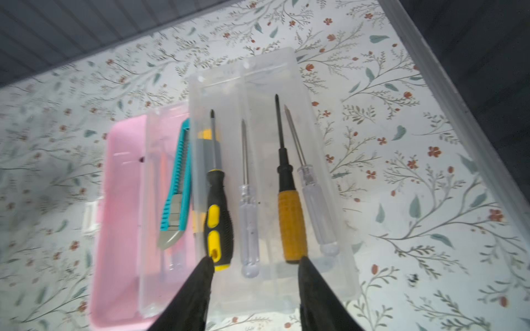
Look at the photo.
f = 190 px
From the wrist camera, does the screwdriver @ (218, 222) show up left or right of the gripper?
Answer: Left.
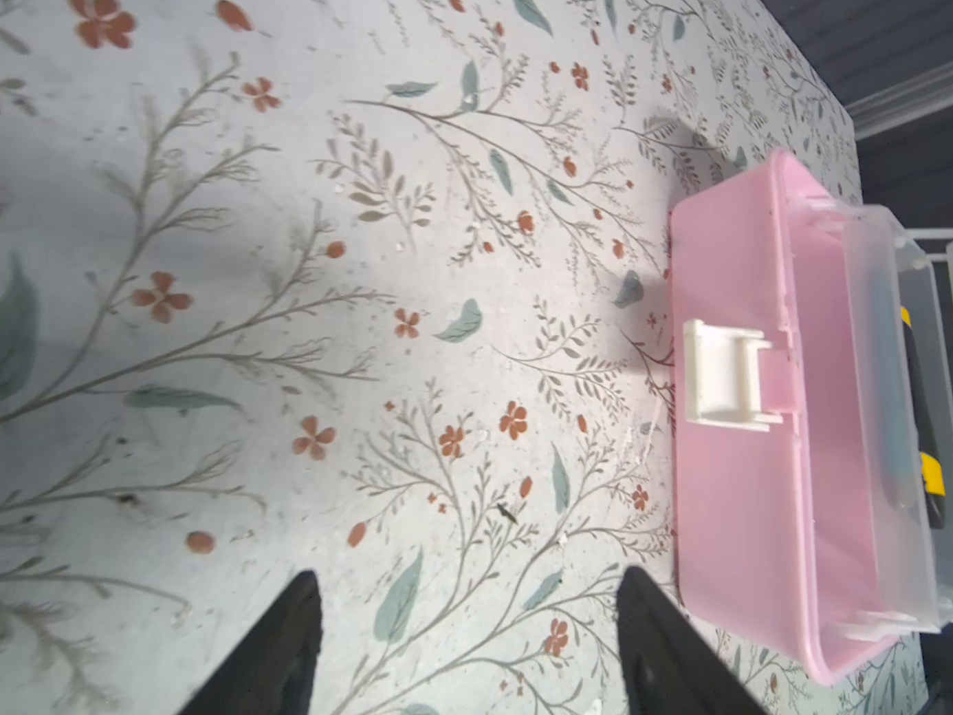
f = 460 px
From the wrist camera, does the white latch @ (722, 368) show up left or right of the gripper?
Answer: Right.
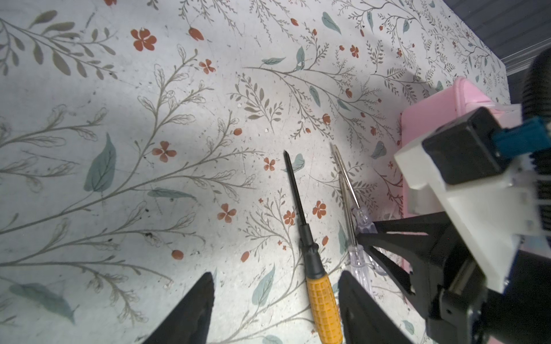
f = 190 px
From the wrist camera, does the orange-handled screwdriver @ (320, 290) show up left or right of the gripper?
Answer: Right.
